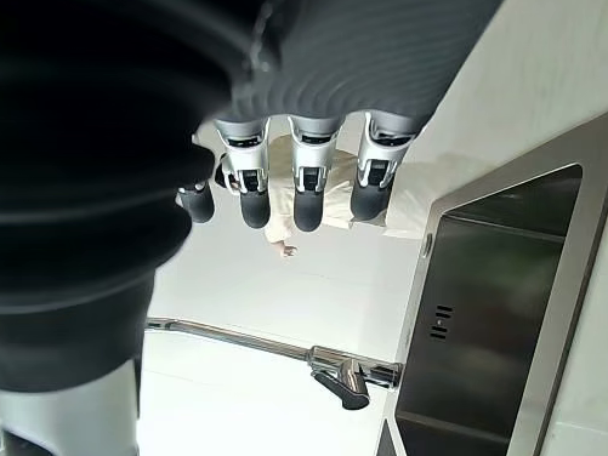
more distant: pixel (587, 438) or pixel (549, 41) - Pixel (549, 41).
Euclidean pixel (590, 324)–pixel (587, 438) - 6.1 centimeters.
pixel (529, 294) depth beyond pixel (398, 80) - 44.8 centimeters.
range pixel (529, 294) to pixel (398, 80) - 54.3 centimeters.
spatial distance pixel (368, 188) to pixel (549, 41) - 31.9 centimeters.
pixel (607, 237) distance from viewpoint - 23.1 centimeters.
